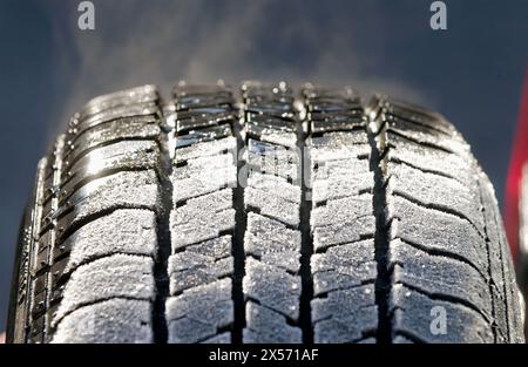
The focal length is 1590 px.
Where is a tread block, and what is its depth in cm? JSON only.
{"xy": [422, 318], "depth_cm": 63.5}
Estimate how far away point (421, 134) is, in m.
0.769
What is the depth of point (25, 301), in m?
0.682
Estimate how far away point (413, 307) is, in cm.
63.9
